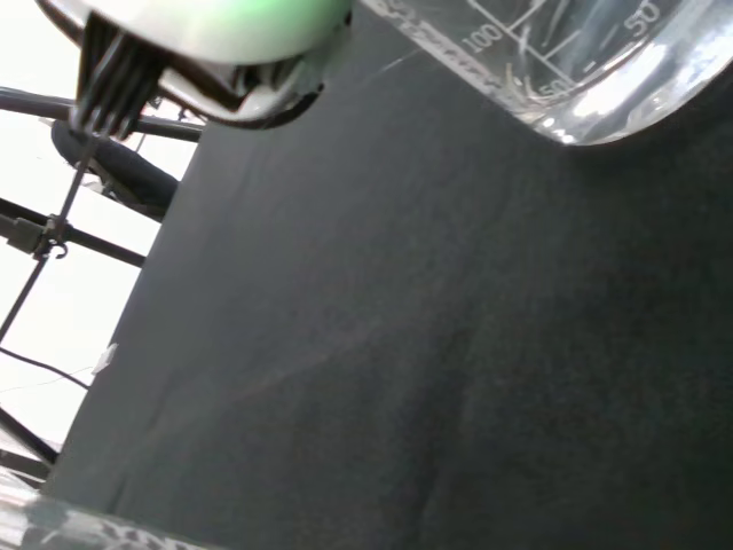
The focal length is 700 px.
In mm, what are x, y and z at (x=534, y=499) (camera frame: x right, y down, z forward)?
(28, 38, 121)

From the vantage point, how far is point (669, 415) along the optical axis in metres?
0.107

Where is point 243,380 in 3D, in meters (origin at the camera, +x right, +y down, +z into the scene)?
(-0.049, 0.041, 0.270)

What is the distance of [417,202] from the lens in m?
0.214

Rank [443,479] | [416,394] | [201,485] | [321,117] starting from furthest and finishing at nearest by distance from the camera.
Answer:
[321,117]
[201,485]
[416,394]
[443,479]

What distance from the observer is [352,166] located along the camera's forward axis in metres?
0.279

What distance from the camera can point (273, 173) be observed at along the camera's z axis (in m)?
0.381

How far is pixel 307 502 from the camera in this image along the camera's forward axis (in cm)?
18.6

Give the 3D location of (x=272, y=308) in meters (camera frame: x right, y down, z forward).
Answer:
(-0.039, 0.013, 0.281)

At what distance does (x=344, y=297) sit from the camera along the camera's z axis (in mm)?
227

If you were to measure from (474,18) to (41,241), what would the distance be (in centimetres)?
80.1

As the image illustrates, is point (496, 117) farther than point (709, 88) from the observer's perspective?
Yes

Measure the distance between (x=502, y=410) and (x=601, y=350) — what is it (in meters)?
0.025

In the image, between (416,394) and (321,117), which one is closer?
(416,394)

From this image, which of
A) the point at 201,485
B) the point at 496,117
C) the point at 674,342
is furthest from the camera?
the point at 201,485

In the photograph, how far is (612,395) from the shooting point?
117mm

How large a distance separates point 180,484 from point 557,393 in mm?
193

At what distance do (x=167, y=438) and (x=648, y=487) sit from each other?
25.6 centimetres

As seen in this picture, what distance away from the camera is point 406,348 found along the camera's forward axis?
18.0 cm

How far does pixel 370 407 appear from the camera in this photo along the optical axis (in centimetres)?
18.1

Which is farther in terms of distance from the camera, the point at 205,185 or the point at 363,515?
the point at 205,185

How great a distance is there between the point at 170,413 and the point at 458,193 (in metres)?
0.206
